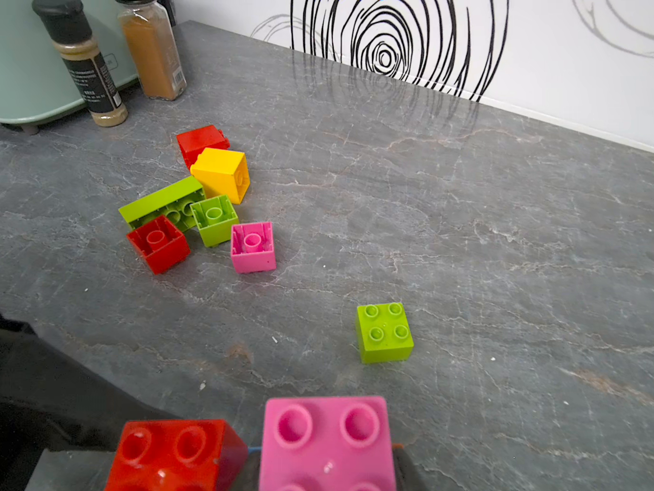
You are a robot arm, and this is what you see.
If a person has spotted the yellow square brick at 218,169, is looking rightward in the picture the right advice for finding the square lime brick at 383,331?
Yes
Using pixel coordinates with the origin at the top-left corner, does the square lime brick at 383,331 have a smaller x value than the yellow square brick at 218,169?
No
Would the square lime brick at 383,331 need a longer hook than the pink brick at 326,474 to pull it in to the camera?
Yes
